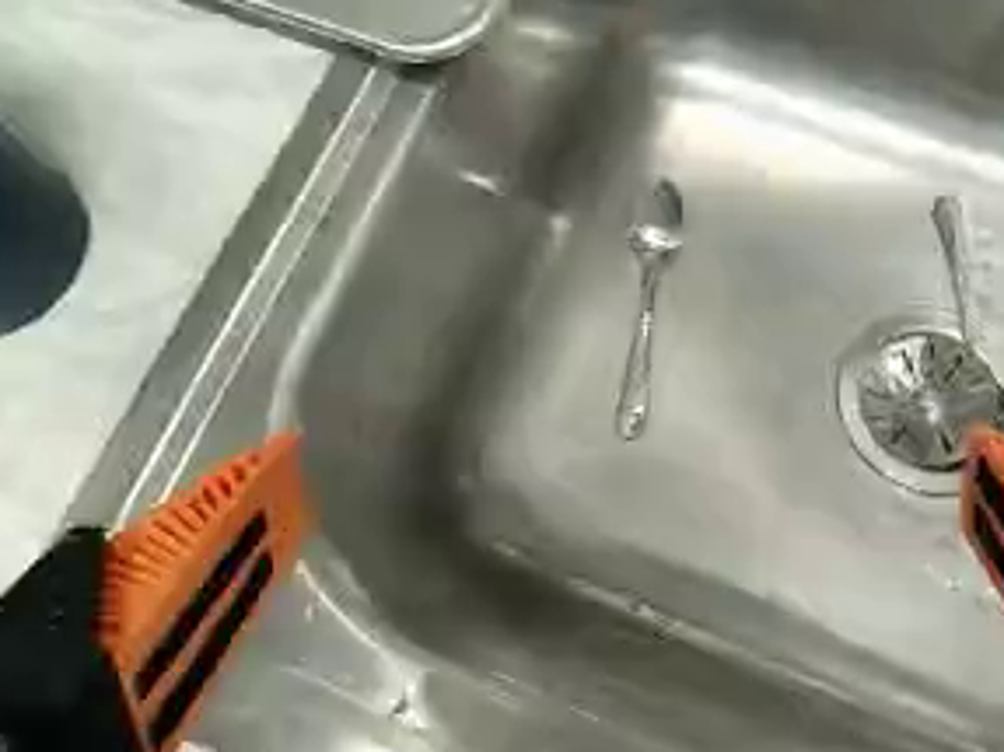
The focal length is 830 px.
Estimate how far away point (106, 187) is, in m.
0.325
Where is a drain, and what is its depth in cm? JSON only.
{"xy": [918, 382], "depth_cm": 51.0}
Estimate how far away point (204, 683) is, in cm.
14.2
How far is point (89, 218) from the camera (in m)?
0.321
